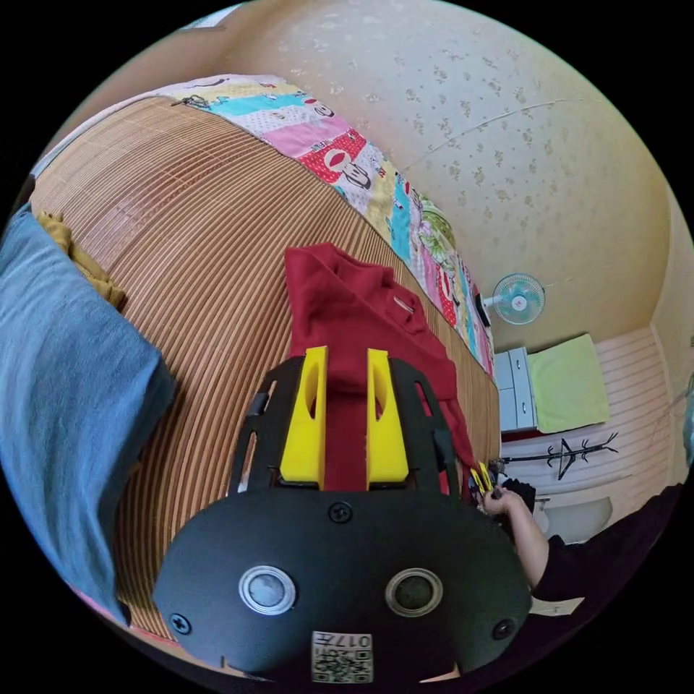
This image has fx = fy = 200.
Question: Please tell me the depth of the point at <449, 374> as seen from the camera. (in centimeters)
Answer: About 50.5 cm

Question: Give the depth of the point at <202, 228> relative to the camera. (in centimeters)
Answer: About 19.1 cm

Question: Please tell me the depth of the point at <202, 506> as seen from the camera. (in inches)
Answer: About 5.3 in

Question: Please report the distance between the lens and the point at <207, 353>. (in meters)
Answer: About 0.181 m

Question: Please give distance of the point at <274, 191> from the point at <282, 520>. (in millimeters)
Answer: About 423 mm

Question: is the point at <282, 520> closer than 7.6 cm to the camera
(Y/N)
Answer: Y

